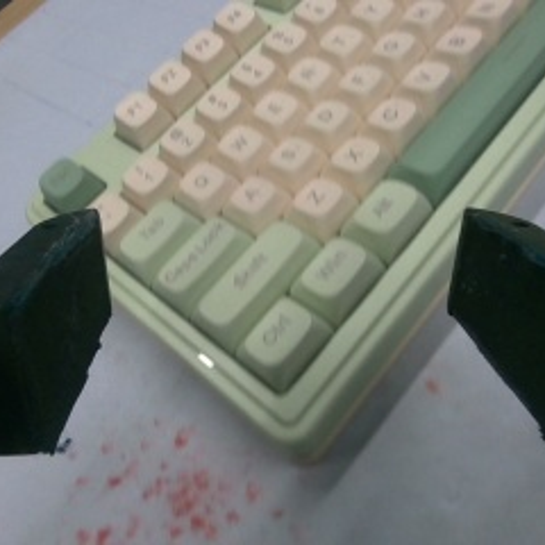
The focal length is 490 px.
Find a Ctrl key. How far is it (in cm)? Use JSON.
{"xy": [289, 334], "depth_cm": 12.8}
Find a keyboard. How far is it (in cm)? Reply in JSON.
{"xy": [337, 119], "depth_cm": 16.1}
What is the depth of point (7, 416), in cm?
7.5
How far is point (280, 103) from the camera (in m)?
0.17
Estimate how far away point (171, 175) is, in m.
0.17
